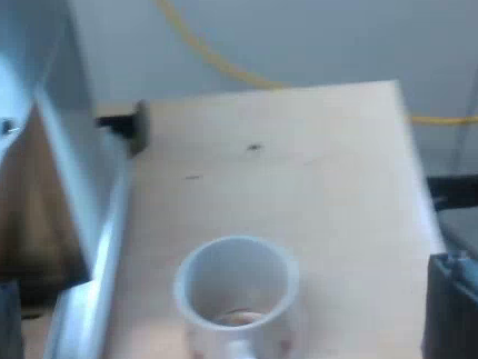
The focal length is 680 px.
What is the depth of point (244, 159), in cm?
70.0
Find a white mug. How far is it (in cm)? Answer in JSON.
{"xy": [237, 299], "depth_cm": 51.8}
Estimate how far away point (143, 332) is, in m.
0.55
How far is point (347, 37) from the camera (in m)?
1.30
